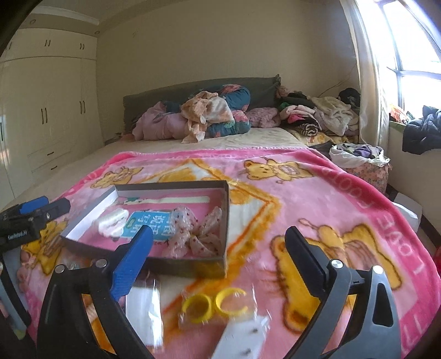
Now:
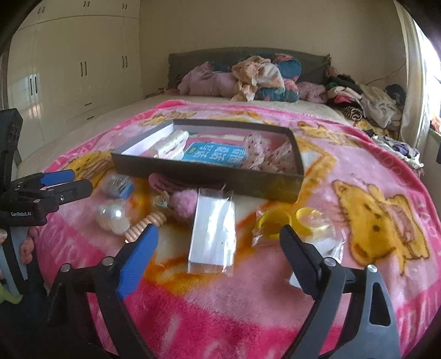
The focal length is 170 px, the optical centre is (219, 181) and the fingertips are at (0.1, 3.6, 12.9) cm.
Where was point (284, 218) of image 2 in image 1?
[206, 302]
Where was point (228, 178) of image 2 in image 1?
[152, 265]
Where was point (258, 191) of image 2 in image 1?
[184, 273]
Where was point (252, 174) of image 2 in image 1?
[170, 262]
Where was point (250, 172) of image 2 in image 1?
[170, 260]
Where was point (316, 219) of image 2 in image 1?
[241, 299]
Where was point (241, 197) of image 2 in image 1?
[169, 278]
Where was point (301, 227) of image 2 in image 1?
[220, 313]
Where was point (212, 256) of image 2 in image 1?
[143, 340]
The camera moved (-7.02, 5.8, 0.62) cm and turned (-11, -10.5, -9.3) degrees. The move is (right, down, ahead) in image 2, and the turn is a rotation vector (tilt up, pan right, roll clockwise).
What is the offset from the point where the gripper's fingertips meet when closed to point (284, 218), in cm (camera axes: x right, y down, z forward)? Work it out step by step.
In image 1: (206, 302)
Lens distortion: too large to triangulate
Depth ~ 16.1 cm
Right of the camera ~ 6.6 cm
Down from the camera ~ 3.7 cm
Offset = (right, down, depth) - fingertips = (6.6, 3.7, 16.1) - (0.1, 3.6, 12.9) = (6.5, 0.1, 3.2) cm
Would closing now pinch that exact spot? no
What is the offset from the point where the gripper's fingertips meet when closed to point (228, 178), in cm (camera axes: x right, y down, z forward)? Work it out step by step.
In image 1: (152, 265)
Lens distortion: too large to triangulate
Depth ~ 20.2 cm
Right of the camera = (x - centre x) * depth / focal length = (228 - 219) * 20.2 / 170 = 1.1 cm
Down from the camera = (y - centre y) * depth / focal length = (178 - 181) * 20.2 / 170 = -0.4 cm
Offset = (right, down, depth) - fingertips = (1.1, -0.4, 20.2) - (0.1, 3.6, 12.9) = (1.0, -4.0, 7.3) cm
Would closing now pinch that exact spot? no
